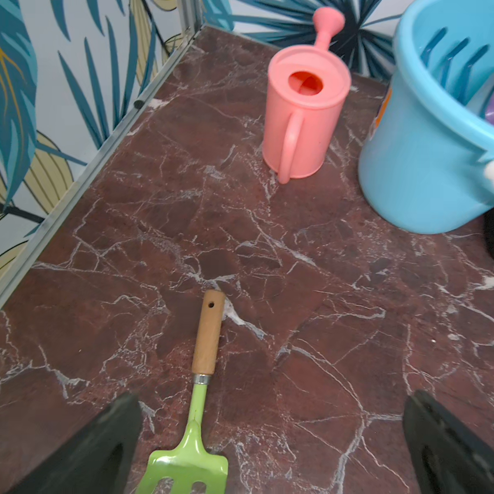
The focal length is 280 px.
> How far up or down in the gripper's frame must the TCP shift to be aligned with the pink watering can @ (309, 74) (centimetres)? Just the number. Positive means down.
-10.9
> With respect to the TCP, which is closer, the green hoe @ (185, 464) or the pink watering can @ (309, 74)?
green hoe
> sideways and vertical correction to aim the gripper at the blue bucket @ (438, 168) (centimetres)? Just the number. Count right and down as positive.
(15.7, -3.1)
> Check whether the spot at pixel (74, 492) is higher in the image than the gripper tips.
no
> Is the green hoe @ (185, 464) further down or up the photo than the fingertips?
down
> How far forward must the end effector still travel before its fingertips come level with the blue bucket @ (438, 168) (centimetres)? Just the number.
20.1
